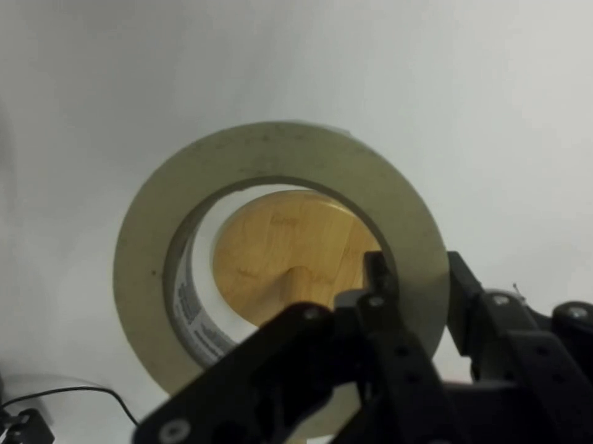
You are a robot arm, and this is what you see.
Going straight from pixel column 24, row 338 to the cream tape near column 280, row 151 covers 47.9 centimeters.
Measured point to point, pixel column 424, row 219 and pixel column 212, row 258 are 29.5 centimeters apart.
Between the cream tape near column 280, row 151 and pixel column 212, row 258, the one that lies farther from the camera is pixel column 212, row 258.
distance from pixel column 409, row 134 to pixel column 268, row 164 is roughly 23.3 centimeters
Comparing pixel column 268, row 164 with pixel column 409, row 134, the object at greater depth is pixel column 409, row 134.
